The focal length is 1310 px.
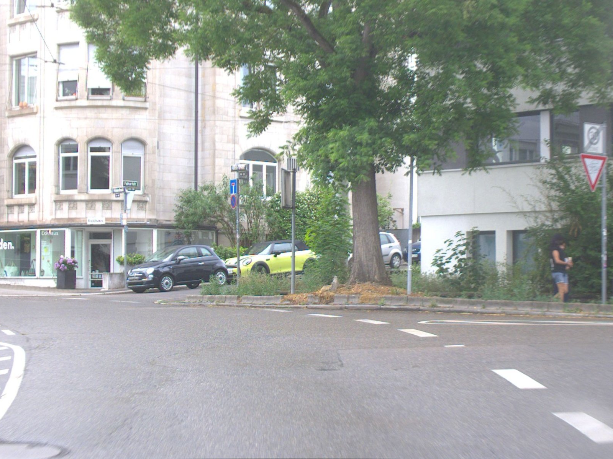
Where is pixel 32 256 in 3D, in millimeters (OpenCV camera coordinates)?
(-11153, 1088, 53320)

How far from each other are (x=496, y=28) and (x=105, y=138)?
25.6 metres

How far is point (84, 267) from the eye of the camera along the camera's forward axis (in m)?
48.3

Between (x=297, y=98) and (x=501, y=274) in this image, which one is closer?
(x=297, y=98)

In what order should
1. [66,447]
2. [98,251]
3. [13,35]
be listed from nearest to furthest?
[66,447], [98,251], [13,35]

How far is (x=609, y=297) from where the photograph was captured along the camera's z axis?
96.2 feet

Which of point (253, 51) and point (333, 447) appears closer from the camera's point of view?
point (333, 447)

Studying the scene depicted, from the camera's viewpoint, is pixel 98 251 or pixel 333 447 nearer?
pixel 333 447

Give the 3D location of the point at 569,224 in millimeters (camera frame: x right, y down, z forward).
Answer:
(6889, -124, 34496)

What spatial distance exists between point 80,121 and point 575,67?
1045 inches

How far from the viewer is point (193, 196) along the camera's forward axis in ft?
165

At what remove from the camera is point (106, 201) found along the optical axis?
49.6 m

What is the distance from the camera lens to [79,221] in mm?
49572

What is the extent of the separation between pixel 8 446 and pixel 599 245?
22.6m

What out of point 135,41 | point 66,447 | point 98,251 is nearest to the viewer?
point 66,447

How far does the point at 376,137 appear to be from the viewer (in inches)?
1035

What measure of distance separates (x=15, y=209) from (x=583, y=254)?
29.9 meters

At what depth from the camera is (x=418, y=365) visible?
46.7 feet

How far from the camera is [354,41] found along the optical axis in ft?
83.2

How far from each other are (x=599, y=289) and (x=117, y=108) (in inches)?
1001

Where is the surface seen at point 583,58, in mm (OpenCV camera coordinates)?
(5797, -3566, 27556)

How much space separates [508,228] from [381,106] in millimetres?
9290

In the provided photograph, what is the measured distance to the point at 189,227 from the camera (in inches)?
1976
